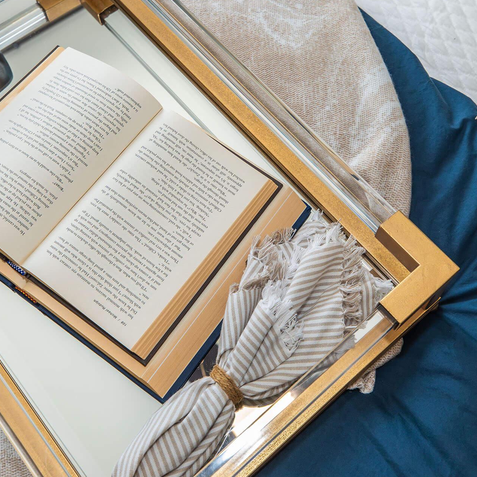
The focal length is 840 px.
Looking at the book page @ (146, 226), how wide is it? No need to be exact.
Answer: In reality, the book page @ (146, 226) is 0.13 m wide.
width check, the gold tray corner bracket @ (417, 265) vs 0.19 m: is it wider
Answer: No.
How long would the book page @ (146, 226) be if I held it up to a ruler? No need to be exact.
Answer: The length of the book page @ (146, 226) is about 0.21 m.
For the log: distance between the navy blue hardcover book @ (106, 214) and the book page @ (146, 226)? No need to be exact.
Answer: The distance separating the navy blue hardcover book @ (106, 214) and the book page @ (146, 226) is roughly 0.04 m.
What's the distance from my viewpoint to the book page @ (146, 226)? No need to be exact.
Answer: As far as I can tell, the book page @ (146, 226) is 0.81 m from the camera.
